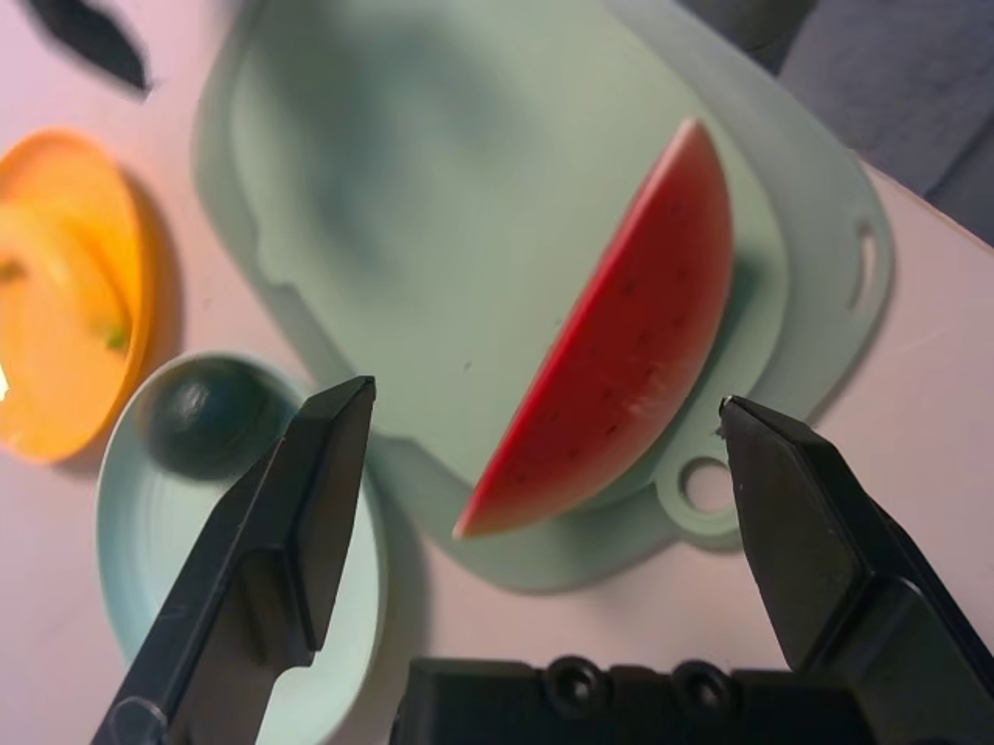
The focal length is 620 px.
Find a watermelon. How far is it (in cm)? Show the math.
Location: (618, 371)
Edge pixels: (535, 520), (724, 183)
Size in pixels = √((724 − 535)² + (520 − 183)²) = 386 px
True size ≈ 11.8 cm
Distance from the camera = focal length × true size ÷ size in pixels = 620 × 11.8 ÷ 386 = 19.0 cm
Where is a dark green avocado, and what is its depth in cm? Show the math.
Location: (212, 415)
Edge pixels: (160, 466), (255, 372)
Size in pixels = √((255 − 160)² + (466 − 372)²) = 134 px
True size ≈ 5.8 cm
Distance from the camera = focal length × true size ÷ size in pixels = 620 × 5.8 ÷ 134 = 26.8 cm
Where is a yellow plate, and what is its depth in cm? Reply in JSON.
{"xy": [70, 384], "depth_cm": 38.2}
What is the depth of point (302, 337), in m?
0.306
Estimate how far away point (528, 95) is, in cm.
23.8
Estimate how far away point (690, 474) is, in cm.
21.2
